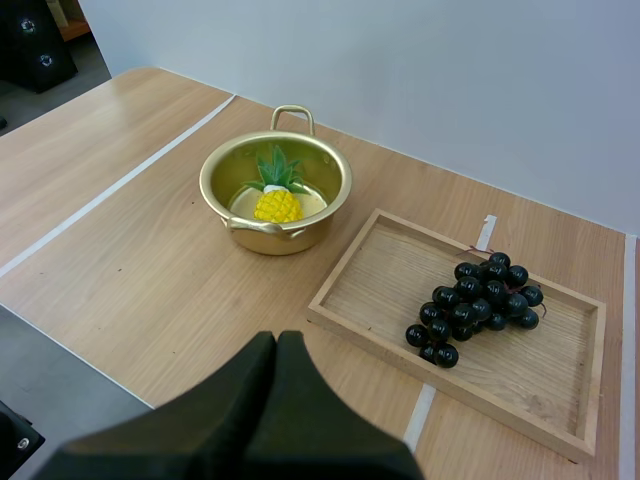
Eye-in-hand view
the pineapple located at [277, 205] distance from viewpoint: 413 mm
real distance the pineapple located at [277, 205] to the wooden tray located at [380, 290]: 141 mm
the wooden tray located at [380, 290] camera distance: 407 mm
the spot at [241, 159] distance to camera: 474 mm
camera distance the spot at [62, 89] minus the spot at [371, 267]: 1447 mm
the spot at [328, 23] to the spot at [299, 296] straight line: 347 mm
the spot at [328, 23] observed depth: 490 mm
